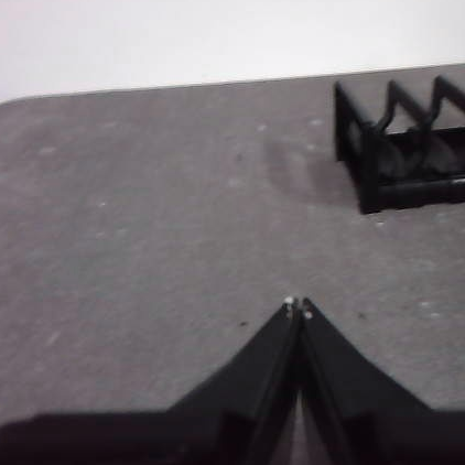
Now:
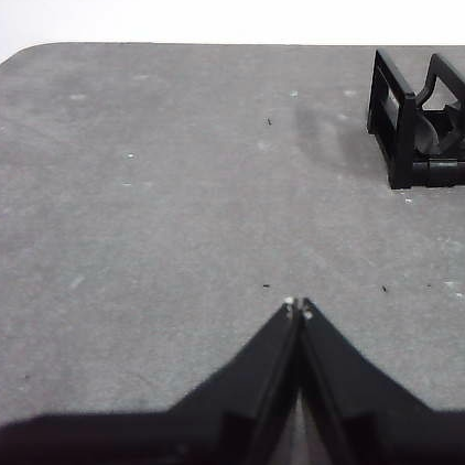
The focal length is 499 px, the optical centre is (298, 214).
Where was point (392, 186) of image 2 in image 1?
[363, 211]
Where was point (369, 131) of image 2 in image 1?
[337, 159]
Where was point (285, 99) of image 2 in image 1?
[253, 134]
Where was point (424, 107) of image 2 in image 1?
[388, 131]
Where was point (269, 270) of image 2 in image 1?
[246, 308]
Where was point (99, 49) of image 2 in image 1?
[67, 99]
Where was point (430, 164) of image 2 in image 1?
[396, 187]
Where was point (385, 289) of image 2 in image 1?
[361, 315]
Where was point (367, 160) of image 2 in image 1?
[337, 188]
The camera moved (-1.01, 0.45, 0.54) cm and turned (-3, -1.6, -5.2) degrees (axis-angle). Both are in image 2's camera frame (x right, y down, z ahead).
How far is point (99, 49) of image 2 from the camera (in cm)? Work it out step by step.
In image 1: (67, 99)
Lens distortion: small
Without the rotation = (67, 99) rotated by (3, 1.6, 5.2) degrees = (93, 53)
Shift in x = 93 - 99 = -6 px, too small to triangulate
Depth by eye ≈ 69.5 cm
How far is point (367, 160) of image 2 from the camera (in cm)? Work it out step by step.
In image 1: (337, 188)
Lens distortion: small
Without the rotation = (337, 188) rotated by (3, 1.6, 5.2) degrees = (355, 166)
Shift in x = 355 - 367 = -12 px
Pixels from centre = 355 - 298 = 57 px
Depth = (focal length * move right - pixels from centre * move ahead) / shift = (499 * (-1.01) - 57 * 0.54) / (-12) = (-503.99 - 30.78) / (-12) = -534.77 / (-12) = 44.6 cm
